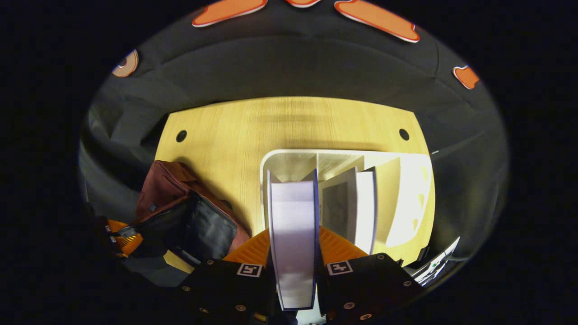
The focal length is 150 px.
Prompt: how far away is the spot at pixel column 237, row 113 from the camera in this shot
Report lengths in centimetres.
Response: Around 44.6 centimetres.

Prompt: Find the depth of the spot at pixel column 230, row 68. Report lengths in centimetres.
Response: I'd estimate 24.7 centimetres.

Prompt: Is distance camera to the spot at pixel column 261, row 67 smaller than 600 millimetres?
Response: yep

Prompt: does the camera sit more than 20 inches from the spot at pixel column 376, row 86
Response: nope

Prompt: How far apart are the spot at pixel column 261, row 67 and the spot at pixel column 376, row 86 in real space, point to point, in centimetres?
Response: 30.6 centimetres or so.

